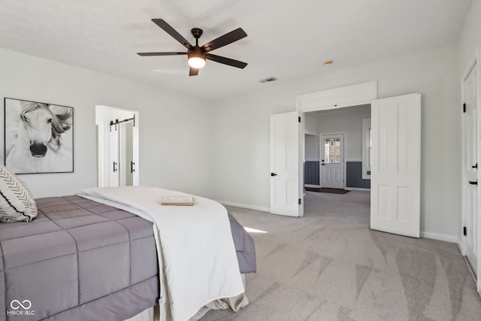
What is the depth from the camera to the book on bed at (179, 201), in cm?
179.6
